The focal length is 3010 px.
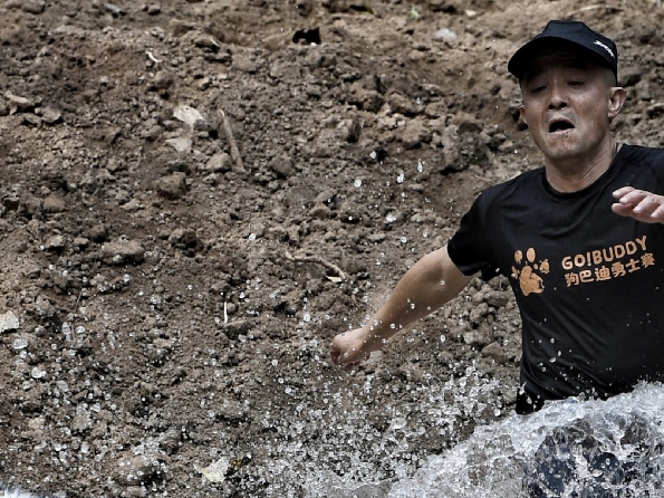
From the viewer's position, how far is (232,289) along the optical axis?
1457cm

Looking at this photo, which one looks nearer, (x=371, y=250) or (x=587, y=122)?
(x=587, y=122)

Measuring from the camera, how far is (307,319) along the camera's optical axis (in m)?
14.3

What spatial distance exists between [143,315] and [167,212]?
3.40 ft

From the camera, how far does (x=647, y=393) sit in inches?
379

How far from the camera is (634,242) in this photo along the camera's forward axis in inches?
380

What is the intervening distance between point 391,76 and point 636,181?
6.90m

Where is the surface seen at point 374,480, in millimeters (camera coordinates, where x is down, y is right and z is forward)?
(1003, 184, 13020)

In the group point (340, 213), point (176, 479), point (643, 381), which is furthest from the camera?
point (340, 213)

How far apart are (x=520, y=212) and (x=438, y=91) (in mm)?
6451

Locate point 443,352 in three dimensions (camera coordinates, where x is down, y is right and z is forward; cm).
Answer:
(48, 52, 1403)

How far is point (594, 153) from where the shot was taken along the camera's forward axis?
32.6ft

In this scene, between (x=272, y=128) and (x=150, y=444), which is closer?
(x=150, y=444)

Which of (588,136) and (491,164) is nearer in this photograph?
(588,136)

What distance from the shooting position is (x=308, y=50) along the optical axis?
16.6 meters

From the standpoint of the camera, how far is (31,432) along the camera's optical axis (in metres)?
13.1

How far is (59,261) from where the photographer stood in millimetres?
14415

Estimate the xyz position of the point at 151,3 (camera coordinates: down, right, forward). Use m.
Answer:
(-1.40, -1.03, 17.18)

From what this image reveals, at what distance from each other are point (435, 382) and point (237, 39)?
3.83 metres

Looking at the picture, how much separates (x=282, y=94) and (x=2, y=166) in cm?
181

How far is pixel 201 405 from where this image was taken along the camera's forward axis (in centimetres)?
1354

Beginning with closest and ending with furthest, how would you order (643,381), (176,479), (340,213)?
(643,381) → (176,479) → (340,213)

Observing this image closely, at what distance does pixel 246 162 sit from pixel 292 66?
3.08ft
